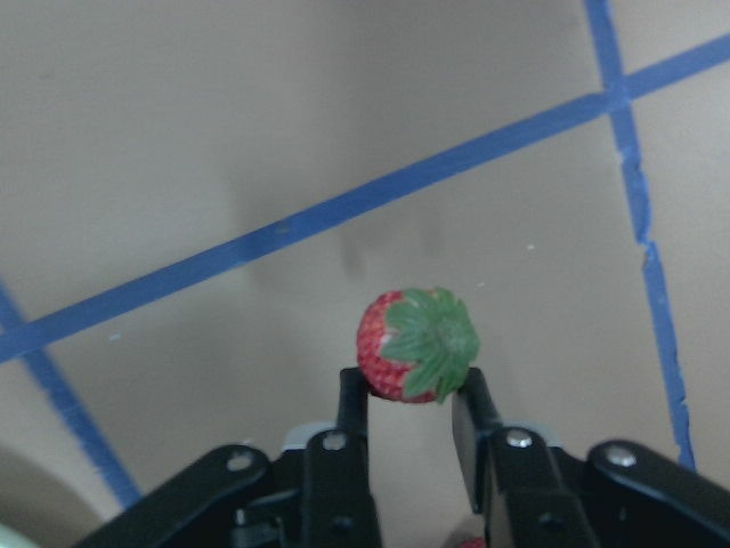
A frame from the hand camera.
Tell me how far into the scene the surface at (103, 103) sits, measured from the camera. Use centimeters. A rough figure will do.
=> 17
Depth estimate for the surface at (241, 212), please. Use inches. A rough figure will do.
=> 7
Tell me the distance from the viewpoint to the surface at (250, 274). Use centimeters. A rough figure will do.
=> 20
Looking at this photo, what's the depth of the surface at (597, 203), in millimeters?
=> 217
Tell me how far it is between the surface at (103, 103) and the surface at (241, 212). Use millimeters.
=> 55
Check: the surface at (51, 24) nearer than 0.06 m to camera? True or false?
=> False
